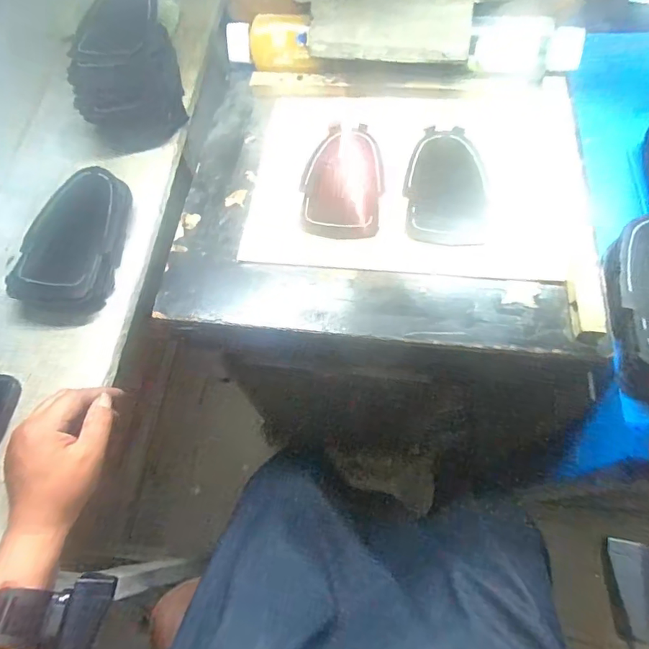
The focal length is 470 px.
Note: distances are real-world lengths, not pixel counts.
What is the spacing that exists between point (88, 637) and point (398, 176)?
523 mm

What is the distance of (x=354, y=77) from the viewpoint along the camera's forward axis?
1.913 ft

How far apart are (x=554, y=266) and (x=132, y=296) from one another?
1.486ft

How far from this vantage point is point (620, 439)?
0.450m

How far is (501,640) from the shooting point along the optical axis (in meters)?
0.493

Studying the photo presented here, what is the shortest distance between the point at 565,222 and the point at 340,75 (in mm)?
331

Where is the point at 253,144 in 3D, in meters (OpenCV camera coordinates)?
(-0.089, -0.228, 0.572)

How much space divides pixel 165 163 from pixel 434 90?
13.86 inches

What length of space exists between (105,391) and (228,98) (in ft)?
1.321

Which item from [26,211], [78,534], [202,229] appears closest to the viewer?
[202,229]

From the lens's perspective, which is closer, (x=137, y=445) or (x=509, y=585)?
(x=509, y=585)

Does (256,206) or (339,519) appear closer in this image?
(256,206)

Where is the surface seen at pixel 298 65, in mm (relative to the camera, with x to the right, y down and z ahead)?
(-34, -340, 590)

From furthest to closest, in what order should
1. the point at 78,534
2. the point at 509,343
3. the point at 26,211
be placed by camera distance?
the point at 78,534 → the point at 26,211 → the point at 509,343

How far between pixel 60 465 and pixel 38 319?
191 millimetres

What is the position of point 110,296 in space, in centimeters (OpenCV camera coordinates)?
(-23.9, -3.4, 52.1)

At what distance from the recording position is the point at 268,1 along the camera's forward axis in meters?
0.598

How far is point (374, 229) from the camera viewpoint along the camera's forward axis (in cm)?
50.7

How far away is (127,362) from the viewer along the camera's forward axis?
1097 mm

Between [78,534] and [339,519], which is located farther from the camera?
[78,534]

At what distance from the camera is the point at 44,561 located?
14.94 inches

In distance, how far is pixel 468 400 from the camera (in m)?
0.683

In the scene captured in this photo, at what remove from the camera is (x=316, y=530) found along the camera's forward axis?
598 mm
